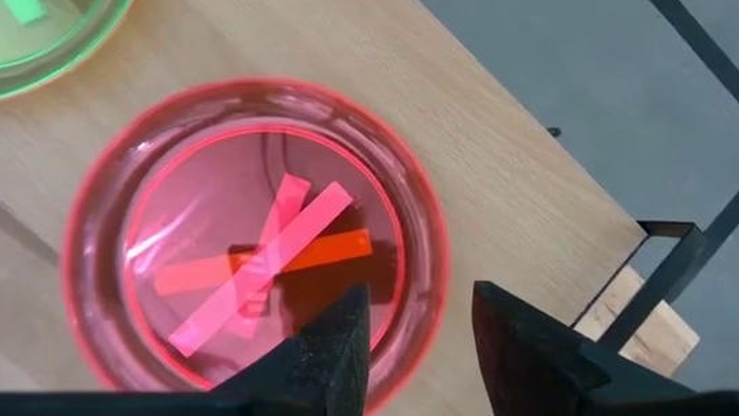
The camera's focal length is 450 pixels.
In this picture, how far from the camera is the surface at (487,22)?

The surface at (487,22) sits about 1299 millimetres away.

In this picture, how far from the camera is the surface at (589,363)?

The surface at (589,363) sits about 63 millimetres away.

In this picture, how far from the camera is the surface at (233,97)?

The surface at (233,97) sits about 196 millimetres away.

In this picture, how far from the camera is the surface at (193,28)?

The surface at (193,28) sits about 204 millimetres away.

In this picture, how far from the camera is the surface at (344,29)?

The surface at (344,29) sits about 213 millimetres away.

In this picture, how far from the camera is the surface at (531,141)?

The surface at (531,141) sits about 225 millimetres away.

